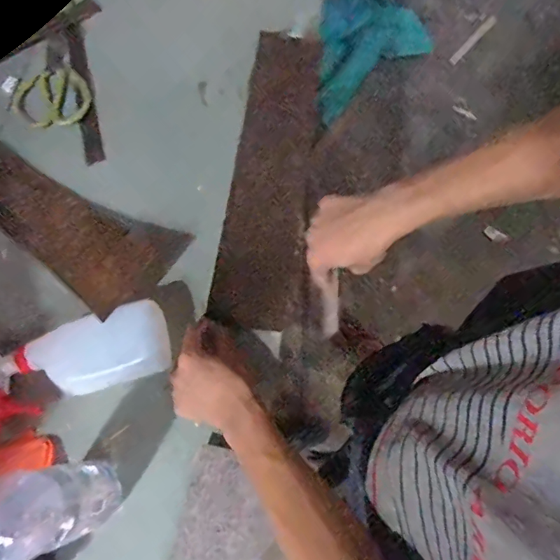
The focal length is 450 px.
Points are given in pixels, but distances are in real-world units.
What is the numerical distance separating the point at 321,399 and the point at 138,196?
367 millimetres

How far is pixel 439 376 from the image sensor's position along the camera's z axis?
39.5 centimetres

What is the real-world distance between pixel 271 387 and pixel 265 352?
43 mm

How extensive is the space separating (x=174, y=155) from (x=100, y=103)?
4.93 inches

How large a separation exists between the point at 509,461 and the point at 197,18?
747mm

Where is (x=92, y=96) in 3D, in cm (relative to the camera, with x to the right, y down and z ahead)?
(-26.9, -26.4, 64.9)

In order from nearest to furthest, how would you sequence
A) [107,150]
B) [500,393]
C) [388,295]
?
[500,393] → [388,295] → [107,150]

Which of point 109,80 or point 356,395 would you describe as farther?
point 109,80

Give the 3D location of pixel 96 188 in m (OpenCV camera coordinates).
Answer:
(-0.250, -0.124, 0.616)

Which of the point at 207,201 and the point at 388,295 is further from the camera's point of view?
the point at 207,201

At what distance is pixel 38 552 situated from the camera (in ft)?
1.128

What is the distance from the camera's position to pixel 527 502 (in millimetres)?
230

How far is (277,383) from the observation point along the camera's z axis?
540 mm

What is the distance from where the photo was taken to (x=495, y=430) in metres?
0.275

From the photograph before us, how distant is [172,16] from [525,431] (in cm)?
74.3

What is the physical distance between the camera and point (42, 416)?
0.528 metres

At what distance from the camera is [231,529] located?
1.585ft

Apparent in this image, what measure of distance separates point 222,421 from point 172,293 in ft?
0.554

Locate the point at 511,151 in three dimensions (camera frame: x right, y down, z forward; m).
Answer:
(0.194, -0.108, 0.378)

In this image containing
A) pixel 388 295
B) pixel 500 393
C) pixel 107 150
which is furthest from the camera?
pixel 107 150

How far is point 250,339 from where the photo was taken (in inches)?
21.82

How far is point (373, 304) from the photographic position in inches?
20.84
